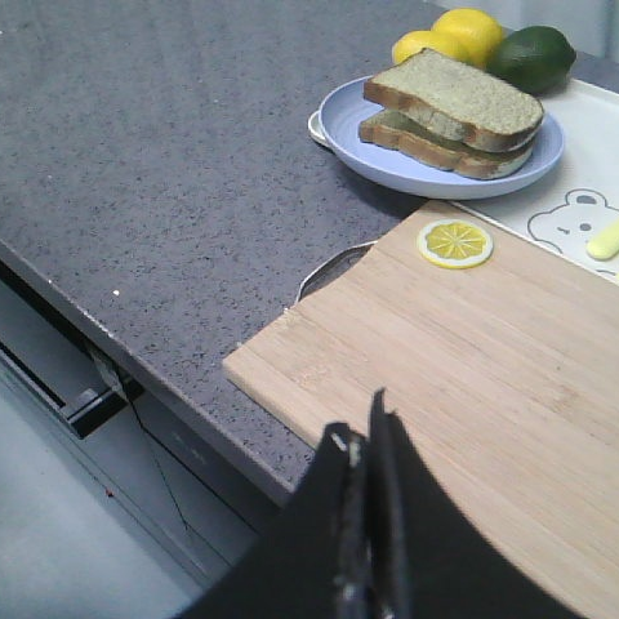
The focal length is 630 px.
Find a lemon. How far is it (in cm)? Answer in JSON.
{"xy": [453, 244], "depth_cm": 49.4}
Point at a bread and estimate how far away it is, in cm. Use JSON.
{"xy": [467, 106], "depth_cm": 54.8}
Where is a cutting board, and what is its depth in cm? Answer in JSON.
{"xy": [593, 426], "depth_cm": 38.1}
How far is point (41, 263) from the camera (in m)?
0.511
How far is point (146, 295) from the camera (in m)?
0.485
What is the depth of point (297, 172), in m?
0.599
